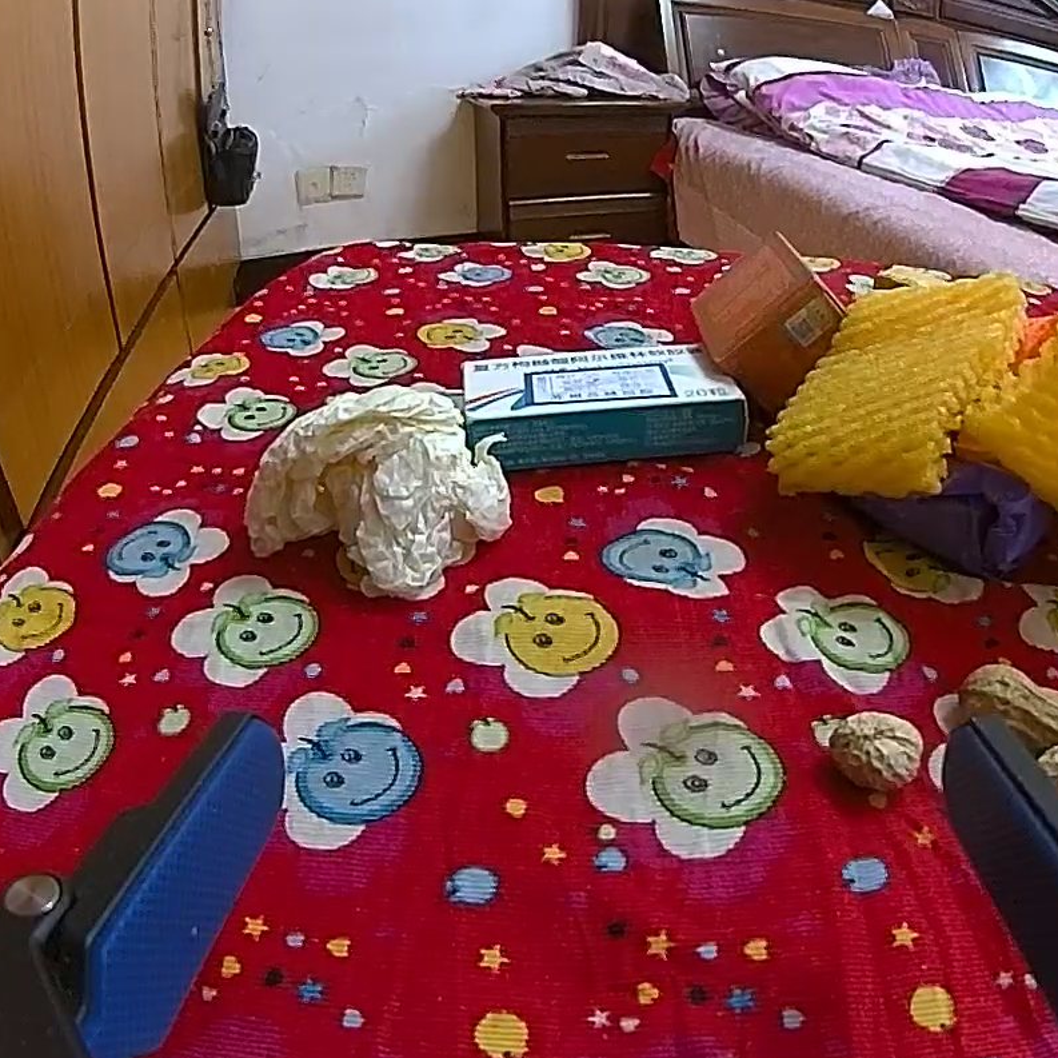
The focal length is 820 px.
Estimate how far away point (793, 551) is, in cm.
22.5
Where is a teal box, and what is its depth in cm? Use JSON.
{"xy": [603, 410], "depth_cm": 25.2}
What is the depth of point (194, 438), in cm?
26.9
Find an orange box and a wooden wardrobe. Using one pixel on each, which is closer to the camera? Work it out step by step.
Orange box: at (770, 320), depth: about 26.0 cm
Wooden wardrobe: at (3, 47), depth: about 47.8 cm
Compare the depths: 26.0 < 47.8
Answer: orange box
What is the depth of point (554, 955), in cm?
12.4
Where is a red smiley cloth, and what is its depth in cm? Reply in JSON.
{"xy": [550, 887], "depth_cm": 13.6}
